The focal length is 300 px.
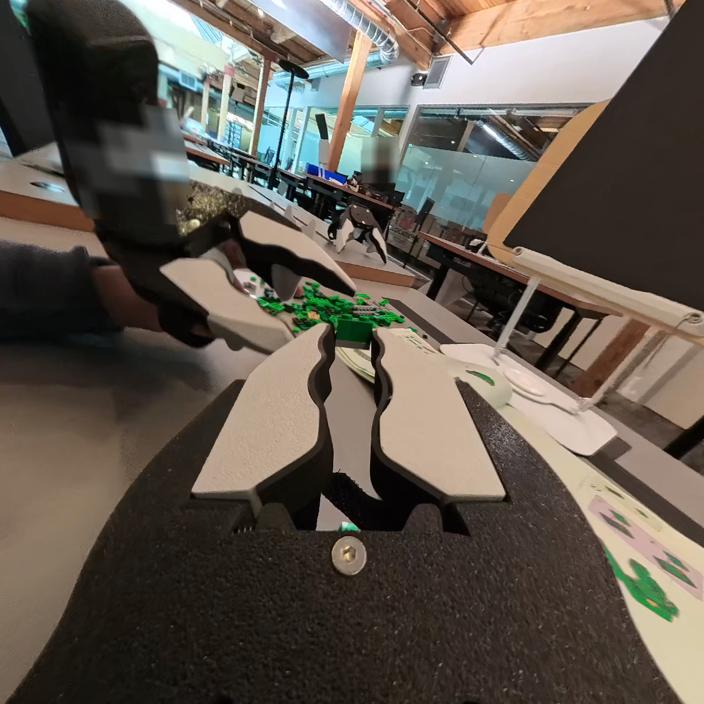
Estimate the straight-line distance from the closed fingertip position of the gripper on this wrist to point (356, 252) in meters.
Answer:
0.70

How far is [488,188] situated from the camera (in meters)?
4.19

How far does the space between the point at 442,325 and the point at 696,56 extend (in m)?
0.43

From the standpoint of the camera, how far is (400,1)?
4.08 metres

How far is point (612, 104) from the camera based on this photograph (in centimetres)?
38.2

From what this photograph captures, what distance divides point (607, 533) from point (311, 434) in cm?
29.1

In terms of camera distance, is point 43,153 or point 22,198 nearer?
point 22,198

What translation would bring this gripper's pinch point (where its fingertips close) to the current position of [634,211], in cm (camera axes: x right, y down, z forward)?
(32.2, -15.0, 19.3)

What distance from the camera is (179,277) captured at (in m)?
0.16

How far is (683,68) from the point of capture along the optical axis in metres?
0.34

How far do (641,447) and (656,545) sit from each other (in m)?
0.21

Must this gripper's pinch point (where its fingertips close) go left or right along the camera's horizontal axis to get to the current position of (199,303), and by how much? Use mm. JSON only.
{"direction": "left", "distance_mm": 82}

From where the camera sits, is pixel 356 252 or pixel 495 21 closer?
pixel 356 252

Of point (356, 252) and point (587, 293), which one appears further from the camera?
point (356, 252)

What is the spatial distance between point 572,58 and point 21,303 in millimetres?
5128

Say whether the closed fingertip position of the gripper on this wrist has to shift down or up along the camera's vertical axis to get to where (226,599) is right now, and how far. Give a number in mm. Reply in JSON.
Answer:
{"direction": "down", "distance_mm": 47}

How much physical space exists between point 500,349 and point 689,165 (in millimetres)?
283

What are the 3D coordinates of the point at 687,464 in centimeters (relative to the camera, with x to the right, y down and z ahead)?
(232.5, 77.6, 204.5)

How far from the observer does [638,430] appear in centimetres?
227.1

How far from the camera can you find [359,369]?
0.32 m

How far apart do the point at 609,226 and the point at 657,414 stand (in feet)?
11.83

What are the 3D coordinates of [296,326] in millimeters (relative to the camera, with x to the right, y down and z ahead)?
(-67, -30, 358)

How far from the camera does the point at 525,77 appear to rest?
364.7cm

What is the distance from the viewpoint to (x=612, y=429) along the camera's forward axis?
0.41 m

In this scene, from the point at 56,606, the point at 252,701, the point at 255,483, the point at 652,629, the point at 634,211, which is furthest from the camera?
the point at 634,211

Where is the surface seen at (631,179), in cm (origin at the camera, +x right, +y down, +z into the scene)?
(32.8, -20.2, 34.6)

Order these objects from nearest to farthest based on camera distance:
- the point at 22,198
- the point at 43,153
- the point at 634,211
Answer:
the point at 634,211, the point at 22,198, the point at 43,153
